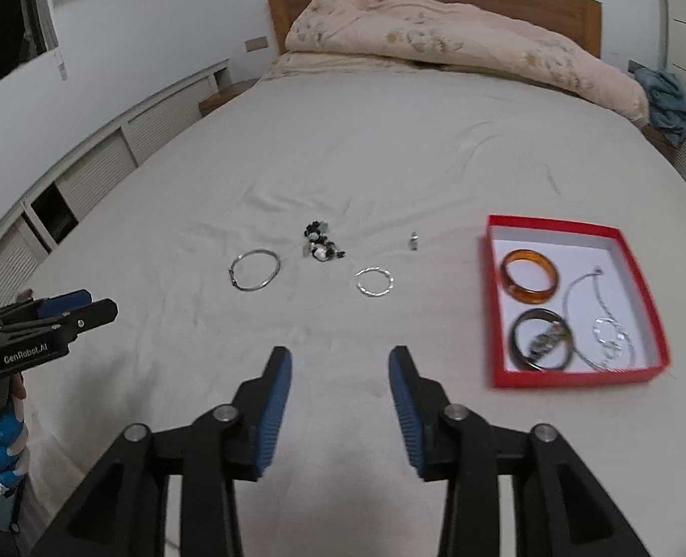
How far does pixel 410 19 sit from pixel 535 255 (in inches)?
49.89

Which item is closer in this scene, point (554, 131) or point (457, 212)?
point (457, 212)

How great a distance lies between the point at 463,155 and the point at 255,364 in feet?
1.606

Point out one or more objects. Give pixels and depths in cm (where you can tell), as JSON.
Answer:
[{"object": "silver chain", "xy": [606, 332]}, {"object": "beige duvet", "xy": [445, 45], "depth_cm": 88.4}, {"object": "amber bangle", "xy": [529, 276]}, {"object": "white bed sheet", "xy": [345, 161], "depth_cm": 53.3}, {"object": "dark bangle", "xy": [541, 339]}, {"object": "small silver ring bracelet", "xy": [374, 282]}]

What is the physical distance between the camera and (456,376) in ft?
0.835

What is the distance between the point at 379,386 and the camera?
261mm

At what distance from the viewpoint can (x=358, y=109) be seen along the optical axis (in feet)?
2.388

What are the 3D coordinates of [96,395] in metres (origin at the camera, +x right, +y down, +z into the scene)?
(-0.307, 0.149, 0.275)

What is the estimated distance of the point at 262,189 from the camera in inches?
20.00

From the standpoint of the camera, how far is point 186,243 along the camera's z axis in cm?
44.1

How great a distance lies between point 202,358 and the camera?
0.302m

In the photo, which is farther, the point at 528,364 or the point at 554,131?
the point at 554,131

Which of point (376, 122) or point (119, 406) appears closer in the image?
point (119, 406)

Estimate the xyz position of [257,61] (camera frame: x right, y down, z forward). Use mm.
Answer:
(-553, -1414, 1596)

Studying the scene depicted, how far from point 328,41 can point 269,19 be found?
0.707 m

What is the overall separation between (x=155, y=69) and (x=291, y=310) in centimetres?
169.2

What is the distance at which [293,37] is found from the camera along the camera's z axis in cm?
109.6

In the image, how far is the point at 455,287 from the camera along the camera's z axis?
0.319 meters
